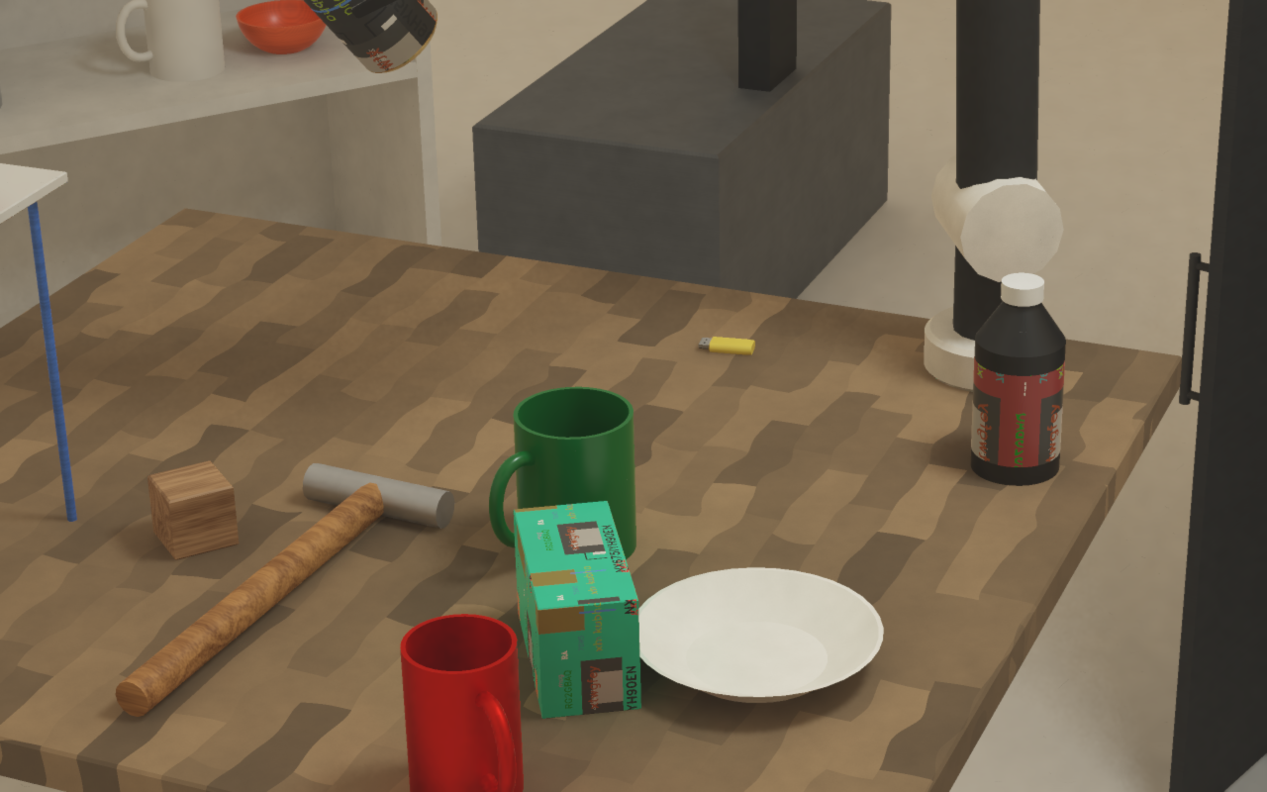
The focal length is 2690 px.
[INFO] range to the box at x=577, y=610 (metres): 1.64
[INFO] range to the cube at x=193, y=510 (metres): 1.86
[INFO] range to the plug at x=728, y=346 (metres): 2.15
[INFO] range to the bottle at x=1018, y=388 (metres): 1.90
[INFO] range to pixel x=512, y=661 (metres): 1.55
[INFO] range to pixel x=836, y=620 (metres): 1.75
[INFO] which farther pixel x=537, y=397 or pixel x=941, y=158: pixel x=941, y=158
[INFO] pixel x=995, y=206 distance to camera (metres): 2.01
